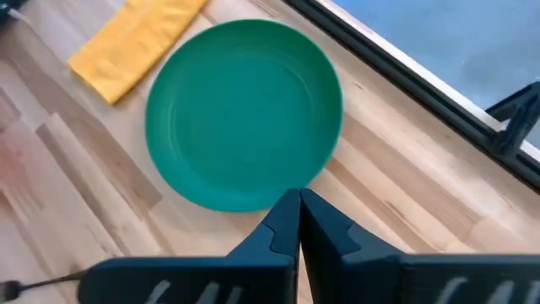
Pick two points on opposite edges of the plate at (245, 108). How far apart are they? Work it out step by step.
Real span ~ 26.1 cm
Opposite edges: (157, 167), (330, 63)
Span in the image = sqrt((330 - 157)**2 + (167 - 63)**2) = 202 px
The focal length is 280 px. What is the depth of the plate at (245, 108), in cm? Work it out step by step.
Depth = focal length * real span / span in the image = 280 * 26.1 / 202 = 36.2 cm
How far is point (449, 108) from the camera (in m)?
0.34
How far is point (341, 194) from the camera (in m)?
0.35
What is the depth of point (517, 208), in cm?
31.9
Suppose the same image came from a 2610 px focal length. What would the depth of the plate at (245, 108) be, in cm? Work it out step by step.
Depth = focal length * real span / span in the image = 2610 * 26.1 / 202 = 337.2 cm
